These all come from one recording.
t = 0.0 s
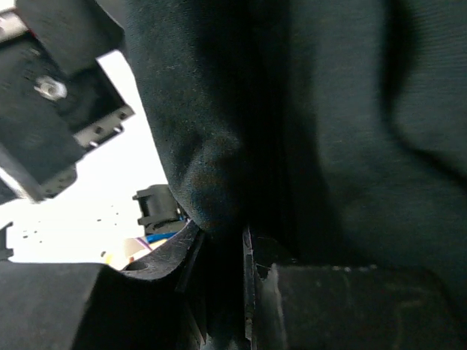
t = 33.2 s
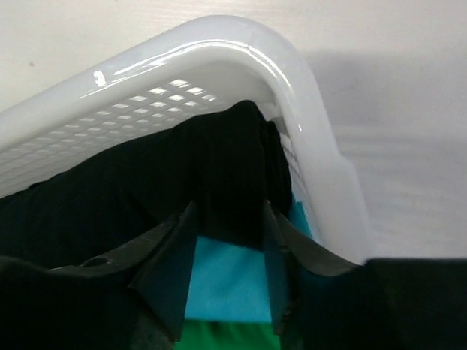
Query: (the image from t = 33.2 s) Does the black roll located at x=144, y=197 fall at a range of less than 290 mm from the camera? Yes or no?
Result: Yes.
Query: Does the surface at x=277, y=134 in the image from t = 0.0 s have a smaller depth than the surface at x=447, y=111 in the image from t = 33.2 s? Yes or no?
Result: Yes.
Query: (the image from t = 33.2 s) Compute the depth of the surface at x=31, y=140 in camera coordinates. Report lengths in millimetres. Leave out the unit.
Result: 151
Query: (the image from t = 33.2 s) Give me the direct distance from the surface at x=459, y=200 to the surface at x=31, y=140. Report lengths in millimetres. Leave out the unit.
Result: 248
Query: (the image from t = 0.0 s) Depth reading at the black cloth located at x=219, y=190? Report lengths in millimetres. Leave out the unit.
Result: 114
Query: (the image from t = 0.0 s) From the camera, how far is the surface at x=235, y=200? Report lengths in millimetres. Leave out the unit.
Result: 117
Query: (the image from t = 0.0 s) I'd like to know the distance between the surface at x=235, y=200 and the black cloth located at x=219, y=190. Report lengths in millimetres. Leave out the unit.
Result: 8
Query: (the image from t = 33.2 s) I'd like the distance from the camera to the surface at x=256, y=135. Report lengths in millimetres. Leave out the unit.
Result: 153
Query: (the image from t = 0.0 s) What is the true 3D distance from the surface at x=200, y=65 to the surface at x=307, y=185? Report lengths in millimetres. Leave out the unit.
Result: 71
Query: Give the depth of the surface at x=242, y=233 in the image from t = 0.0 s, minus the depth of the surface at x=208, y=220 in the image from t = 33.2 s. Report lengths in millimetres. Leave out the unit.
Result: -43
